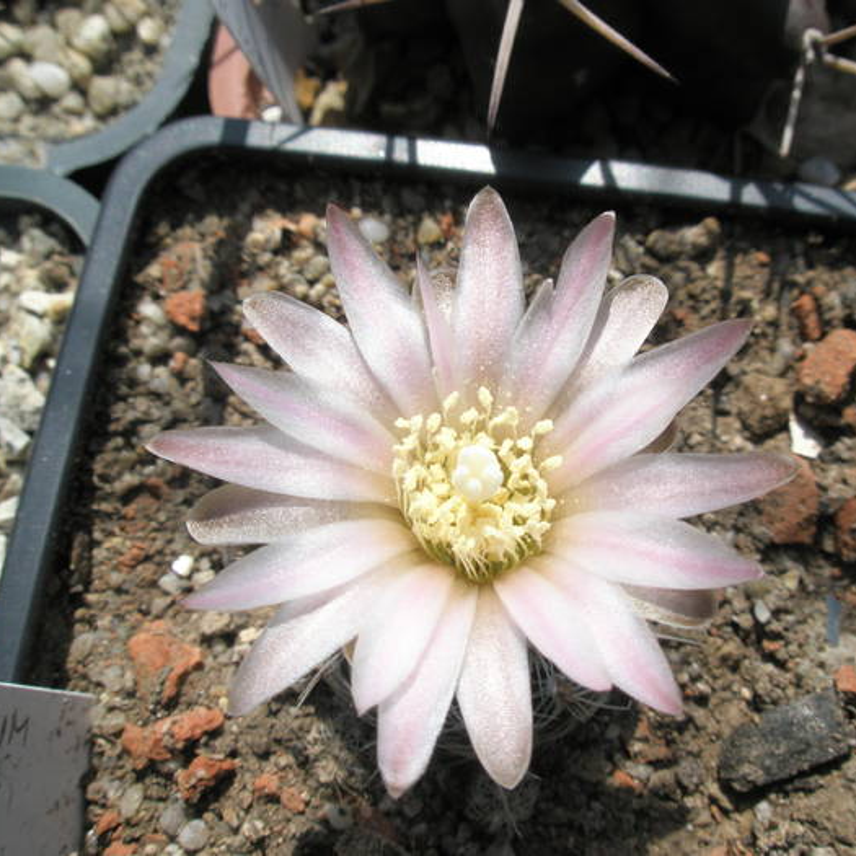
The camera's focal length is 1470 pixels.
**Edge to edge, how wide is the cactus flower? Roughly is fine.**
approx. 2 in

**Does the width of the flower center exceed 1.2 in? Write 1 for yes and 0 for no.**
0

